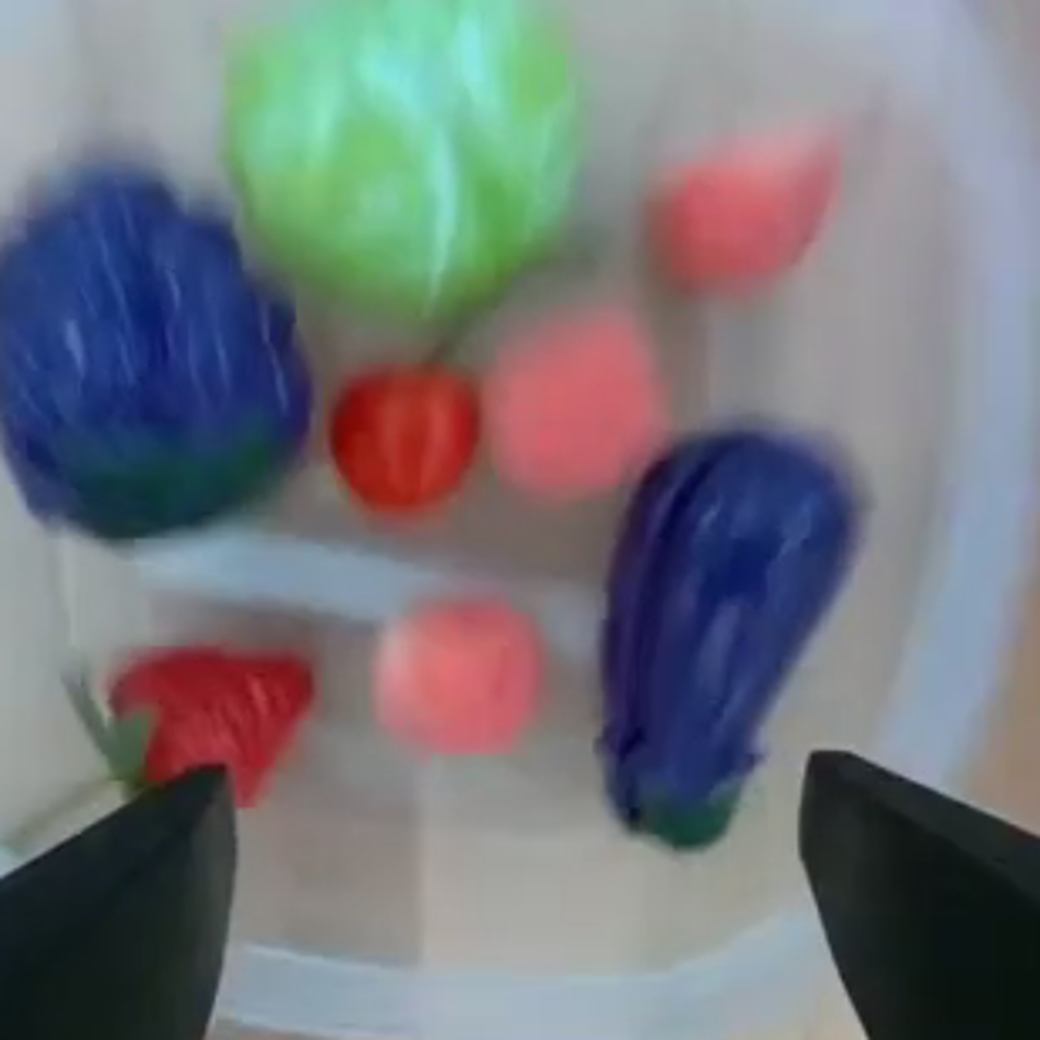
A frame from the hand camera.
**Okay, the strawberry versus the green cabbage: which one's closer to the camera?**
green cabbage

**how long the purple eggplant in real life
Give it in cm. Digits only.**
6.5

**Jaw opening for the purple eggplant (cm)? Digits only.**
3.1

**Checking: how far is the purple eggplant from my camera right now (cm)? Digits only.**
16.5

